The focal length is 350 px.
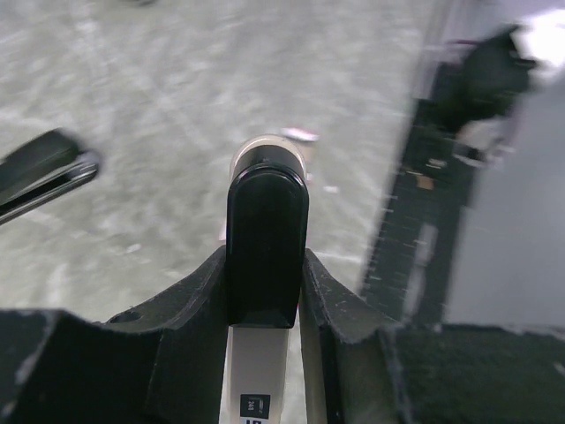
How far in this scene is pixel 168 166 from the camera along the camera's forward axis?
40.1cm

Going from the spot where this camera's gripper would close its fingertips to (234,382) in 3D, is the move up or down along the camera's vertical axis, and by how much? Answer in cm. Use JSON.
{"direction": "down", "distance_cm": 5.2}

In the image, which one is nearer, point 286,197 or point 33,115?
point 286,197

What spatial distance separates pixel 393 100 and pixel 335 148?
0.438ft

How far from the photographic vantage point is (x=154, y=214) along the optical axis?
15.08 inches

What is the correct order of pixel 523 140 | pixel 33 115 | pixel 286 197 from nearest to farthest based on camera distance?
pixel 286 197 → pixel 33 115 → pixel 523 140

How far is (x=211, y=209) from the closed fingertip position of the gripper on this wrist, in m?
0.263

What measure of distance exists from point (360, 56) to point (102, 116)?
1.213 feet

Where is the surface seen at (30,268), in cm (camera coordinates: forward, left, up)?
(34.0, 24.9, -5.4)

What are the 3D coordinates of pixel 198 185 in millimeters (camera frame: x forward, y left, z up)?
(404, 97, 33)

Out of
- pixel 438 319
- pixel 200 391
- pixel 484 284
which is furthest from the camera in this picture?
pixel 484 284

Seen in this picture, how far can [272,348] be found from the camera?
0.459 feet

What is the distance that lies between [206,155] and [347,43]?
28.5 cm

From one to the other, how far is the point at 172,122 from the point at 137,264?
0.173 m

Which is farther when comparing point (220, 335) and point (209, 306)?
point (220, 335)

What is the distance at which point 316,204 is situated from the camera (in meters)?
0.435

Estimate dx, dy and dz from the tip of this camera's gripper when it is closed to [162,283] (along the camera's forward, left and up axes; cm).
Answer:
(21.7, 12.0, -5.6)

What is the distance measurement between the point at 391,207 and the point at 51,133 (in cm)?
39.1

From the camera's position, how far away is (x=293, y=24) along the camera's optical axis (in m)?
0.502

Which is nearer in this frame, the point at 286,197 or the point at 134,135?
the point at 286,197

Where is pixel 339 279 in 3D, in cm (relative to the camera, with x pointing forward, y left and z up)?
(41.7, -7.0, -7.9)

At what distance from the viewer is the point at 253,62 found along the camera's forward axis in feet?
1.533

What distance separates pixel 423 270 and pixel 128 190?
0.372 metres

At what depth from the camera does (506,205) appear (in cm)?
51.2

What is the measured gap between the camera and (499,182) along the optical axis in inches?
20.50

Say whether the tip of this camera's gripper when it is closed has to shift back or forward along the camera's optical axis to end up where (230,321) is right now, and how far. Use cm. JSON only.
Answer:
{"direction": "back", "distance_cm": 1.8}

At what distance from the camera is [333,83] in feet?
1.611
